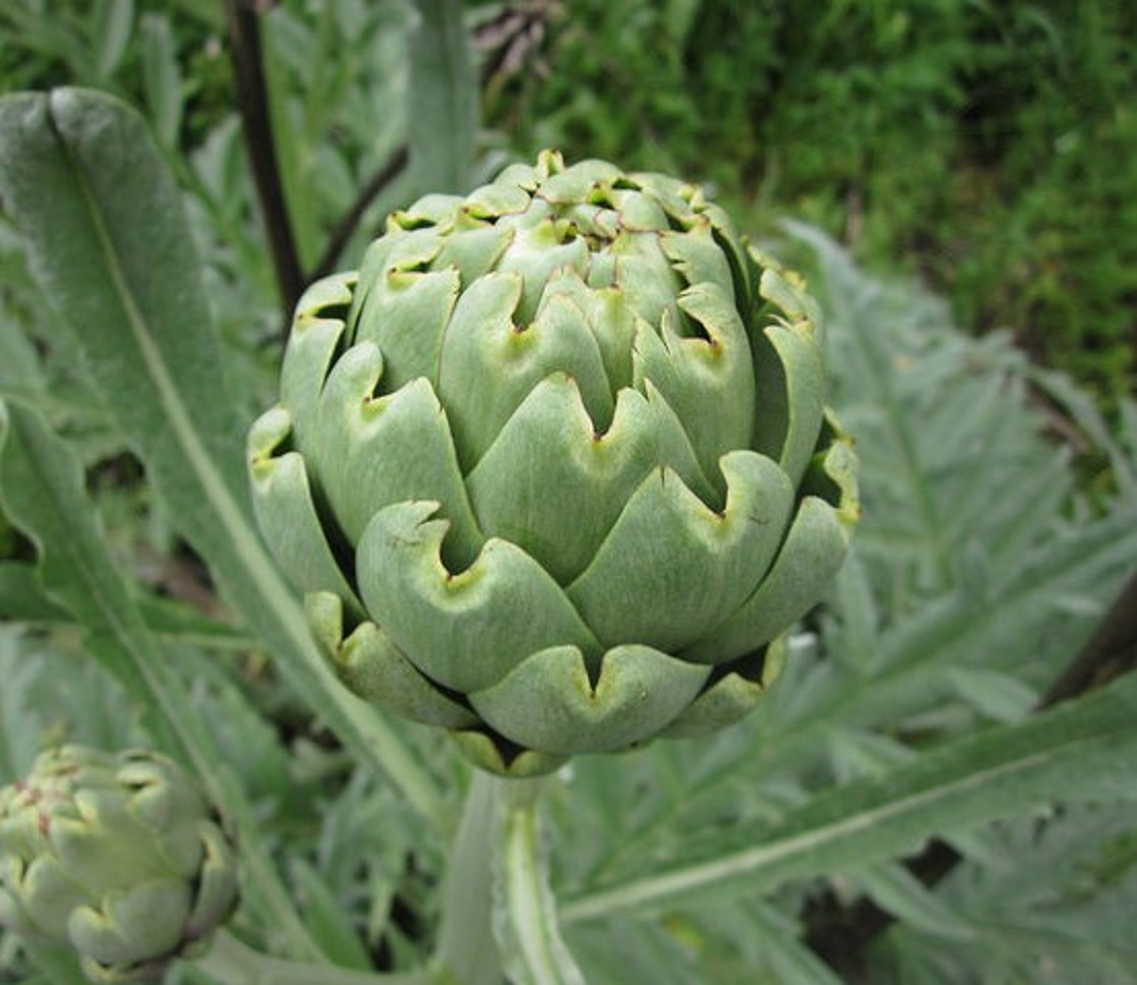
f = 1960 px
closer to camera (the artichoke at (x=558, y=467) vs the spot at (x=911, y=807)) ... The artichoke at (x=558, y=467).
depth to the spot at (x=693, y=508) ... 12.3 in.
the spot at (x=589, y=636) depth (from camera) ... 12.6 in.
